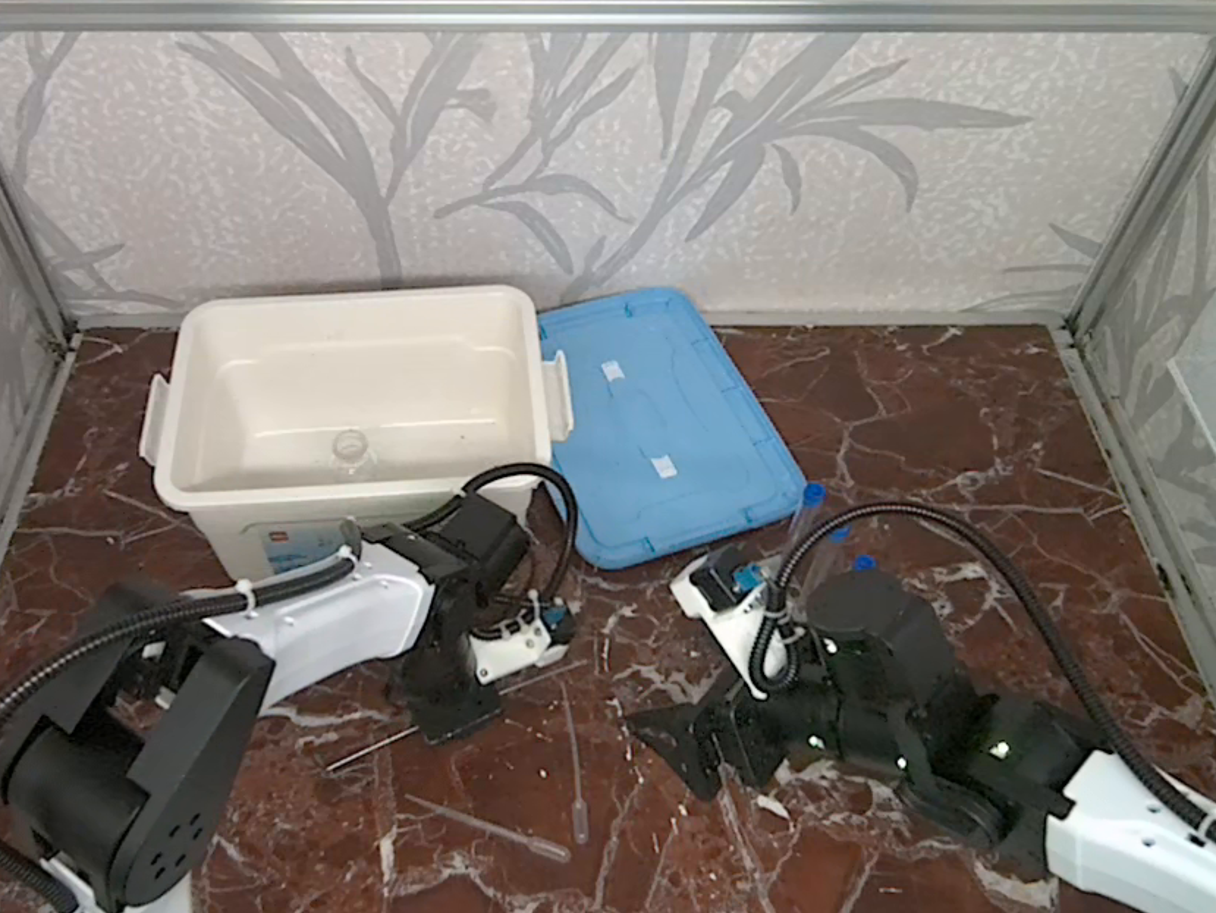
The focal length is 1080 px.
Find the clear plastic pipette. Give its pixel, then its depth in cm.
(580, 821), 87.4 cm
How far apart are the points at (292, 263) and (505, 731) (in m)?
0.586
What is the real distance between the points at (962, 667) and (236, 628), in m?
0.402
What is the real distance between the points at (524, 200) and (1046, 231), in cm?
58.1
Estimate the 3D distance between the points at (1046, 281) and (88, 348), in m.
1.101
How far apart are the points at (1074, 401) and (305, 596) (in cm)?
93.3
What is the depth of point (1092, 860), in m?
0.536
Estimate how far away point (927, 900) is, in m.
0.842
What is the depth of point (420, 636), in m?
0.692
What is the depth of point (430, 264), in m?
1.223
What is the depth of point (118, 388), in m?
1.181
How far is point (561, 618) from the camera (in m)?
0.867
